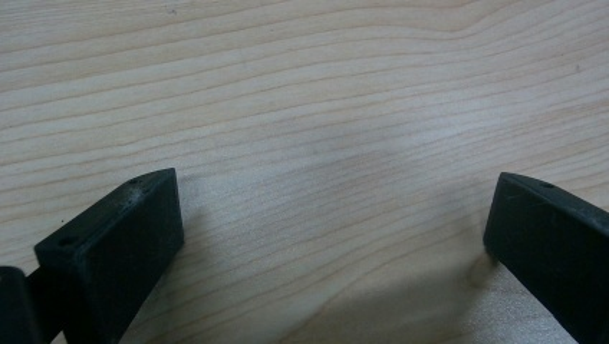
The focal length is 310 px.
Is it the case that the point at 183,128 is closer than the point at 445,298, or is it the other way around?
the point at 445,298

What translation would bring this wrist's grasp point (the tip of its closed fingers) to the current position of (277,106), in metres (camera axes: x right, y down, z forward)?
(-0.020, -0.034, 0.010)

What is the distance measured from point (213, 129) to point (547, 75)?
14.0 centimetres

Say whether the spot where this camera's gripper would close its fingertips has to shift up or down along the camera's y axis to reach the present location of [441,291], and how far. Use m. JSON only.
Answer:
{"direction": "down", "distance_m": 0.030}

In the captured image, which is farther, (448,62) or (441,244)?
(448,62)

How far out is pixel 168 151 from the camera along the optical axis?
0.380 feet

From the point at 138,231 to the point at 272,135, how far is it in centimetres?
6.1

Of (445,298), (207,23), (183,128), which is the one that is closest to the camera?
(445,298)

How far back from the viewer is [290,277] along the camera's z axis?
3.88 inches

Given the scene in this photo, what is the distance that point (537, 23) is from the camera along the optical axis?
0.142 meters

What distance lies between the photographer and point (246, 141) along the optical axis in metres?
0.118

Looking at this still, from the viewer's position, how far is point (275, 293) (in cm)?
9.7

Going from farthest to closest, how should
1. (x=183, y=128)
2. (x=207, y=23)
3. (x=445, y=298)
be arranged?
(x=207, y=23) → (x=183, y=128) → (x=445, y=298)

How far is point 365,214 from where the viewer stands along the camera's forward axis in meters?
0.107

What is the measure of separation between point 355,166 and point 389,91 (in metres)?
0.038

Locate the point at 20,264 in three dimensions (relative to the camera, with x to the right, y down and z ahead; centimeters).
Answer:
(-9.1, 3.0, 9.9)

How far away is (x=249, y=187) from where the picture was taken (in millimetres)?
110

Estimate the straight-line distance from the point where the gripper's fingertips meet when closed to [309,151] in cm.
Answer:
1.7

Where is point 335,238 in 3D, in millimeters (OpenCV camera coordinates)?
(10, 22, 104)

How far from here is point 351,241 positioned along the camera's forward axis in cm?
10.3

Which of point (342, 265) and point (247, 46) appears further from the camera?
point (247, 46)

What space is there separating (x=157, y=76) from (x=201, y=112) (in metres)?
0.027

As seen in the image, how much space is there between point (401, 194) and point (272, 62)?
0.076 metres

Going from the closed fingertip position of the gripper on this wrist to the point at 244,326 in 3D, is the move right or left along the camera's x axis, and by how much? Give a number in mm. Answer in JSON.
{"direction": "left", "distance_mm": 27}

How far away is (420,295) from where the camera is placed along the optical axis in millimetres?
97

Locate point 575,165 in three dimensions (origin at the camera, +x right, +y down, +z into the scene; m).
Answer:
(0.100, -0.003, 0.115)

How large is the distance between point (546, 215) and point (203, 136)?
106 millimetres
